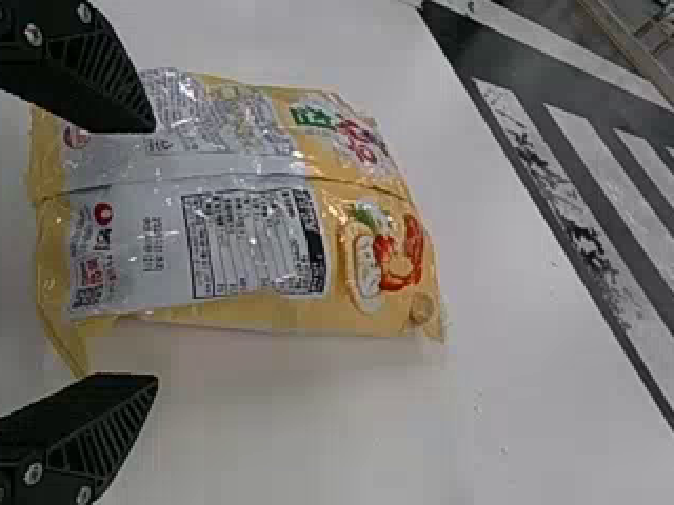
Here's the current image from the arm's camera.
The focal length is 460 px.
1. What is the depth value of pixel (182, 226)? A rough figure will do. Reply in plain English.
Estimated at 8 in.
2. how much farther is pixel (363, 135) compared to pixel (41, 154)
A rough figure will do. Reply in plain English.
Approximately 4 in.
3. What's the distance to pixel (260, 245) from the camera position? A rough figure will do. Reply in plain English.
The camera is 8 in from pixel (260, 245).
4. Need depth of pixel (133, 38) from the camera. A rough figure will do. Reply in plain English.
The depth is 13 in.
